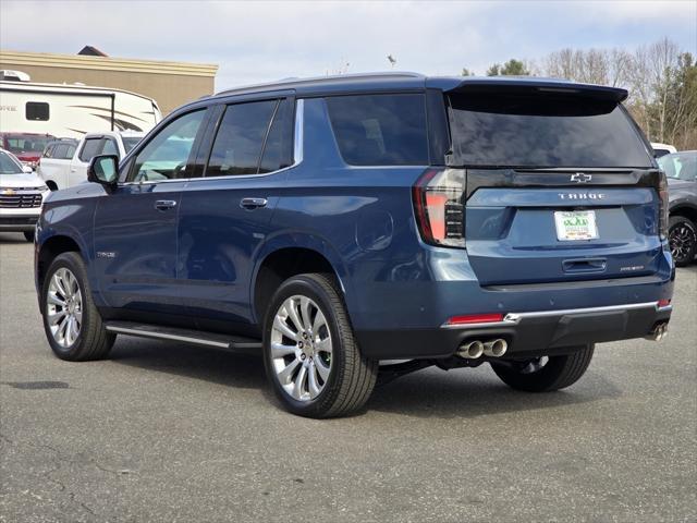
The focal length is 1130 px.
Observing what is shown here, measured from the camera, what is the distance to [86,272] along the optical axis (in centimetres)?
818

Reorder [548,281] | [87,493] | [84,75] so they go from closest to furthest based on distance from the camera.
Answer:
[87,493] < [548,281] < [84,75]

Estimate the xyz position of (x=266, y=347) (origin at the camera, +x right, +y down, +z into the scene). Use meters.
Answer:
(-0.48, 0.50, 6.59)

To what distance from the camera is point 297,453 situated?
557 centimetres

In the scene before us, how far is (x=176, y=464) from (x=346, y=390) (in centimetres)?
111

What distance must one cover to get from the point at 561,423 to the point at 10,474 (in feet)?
9.80

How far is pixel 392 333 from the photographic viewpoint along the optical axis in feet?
19.1

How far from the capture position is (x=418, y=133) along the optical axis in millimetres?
5926

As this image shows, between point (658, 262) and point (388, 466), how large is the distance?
2085 millimetres

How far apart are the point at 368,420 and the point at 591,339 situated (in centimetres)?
132

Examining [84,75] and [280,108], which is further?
[84,75]

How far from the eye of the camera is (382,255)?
5.82m

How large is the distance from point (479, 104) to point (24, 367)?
12.9 ft

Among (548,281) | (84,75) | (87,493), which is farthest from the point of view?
(84,75)

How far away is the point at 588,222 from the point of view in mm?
6039

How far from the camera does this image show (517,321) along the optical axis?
18.8 ft

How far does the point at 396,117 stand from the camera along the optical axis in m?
6.09

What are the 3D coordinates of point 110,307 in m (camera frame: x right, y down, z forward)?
(-1.69, 0.33, 7.99)

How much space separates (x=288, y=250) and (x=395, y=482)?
1871 mm

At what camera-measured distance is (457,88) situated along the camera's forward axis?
231 inches

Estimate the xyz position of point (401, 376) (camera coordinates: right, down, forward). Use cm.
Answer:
(33, 73, 712)

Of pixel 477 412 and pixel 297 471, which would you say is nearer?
pixel 297 471

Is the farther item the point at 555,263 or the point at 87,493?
the point at 555,263
